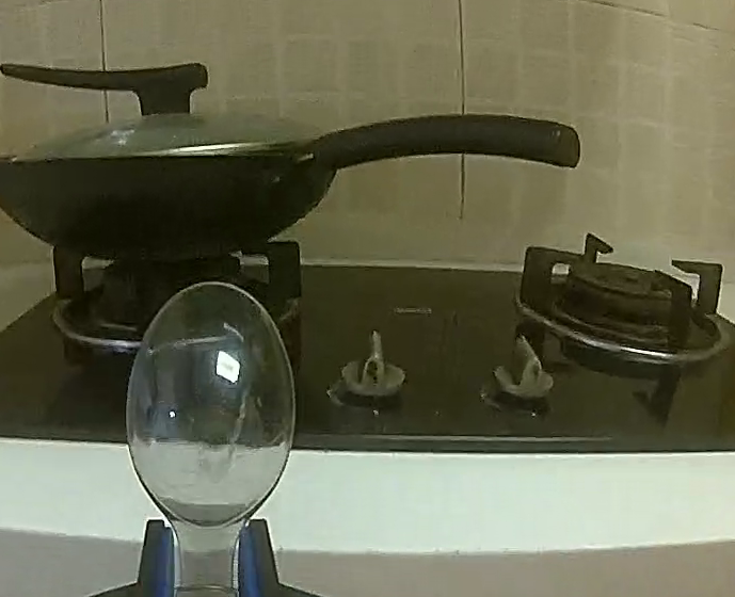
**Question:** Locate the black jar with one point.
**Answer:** I'd need a view that shows the black jar, and this one doesn't.

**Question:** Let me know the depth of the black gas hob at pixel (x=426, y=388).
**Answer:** 17.0 in.

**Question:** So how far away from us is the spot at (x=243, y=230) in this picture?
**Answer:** 19.1 in.

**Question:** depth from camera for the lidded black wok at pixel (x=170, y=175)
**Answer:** 16.1 in.

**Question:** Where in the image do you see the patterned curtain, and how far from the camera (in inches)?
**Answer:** The camera can't see the patterned curtain from here.

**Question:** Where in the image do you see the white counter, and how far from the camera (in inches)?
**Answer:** (x=426, y=505), 12.1 in

